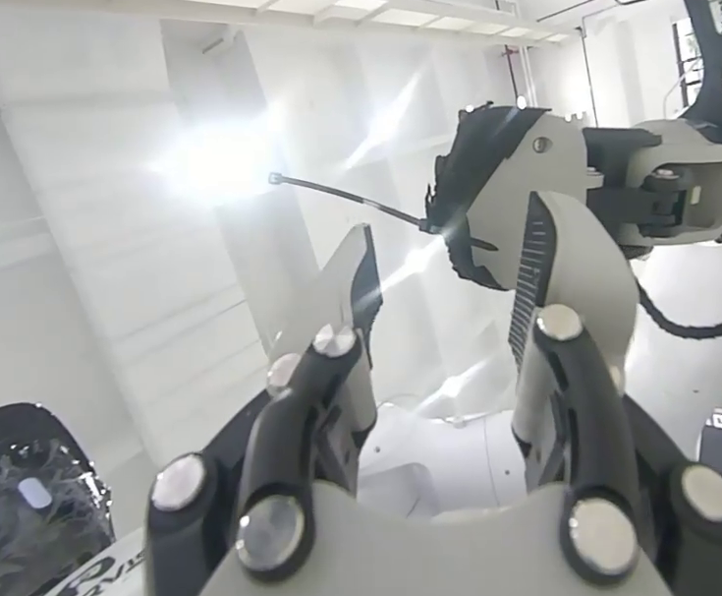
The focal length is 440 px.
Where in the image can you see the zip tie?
(347, 199)

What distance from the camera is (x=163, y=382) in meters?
4.82

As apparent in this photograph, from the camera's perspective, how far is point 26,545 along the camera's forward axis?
1.618ft

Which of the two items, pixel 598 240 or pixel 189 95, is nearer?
pixel 598 240

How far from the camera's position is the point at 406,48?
212.99 inches

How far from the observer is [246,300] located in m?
5.00

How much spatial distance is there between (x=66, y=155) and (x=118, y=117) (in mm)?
519

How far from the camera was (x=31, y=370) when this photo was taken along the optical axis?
459.2 cm

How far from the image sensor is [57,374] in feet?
15.31

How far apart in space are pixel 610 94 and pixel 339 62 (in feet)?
13.30

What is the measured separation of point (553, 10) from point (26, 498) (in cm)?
766.5

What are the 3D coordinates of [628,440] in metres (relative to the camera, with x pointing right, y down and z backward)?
(0.042, 0.022, -0.066)

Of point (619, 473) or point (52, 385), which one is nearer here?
point (619, 473)

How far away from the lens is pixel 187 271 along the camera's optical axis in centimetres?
467.0

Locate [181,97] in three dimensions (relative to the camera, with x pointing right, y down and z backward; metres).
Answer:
(-1.742, -2.016, -4.452)

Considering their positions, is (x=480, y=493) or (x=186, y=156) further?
(x=186, y=156)

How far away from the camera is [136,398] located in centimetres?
475.4
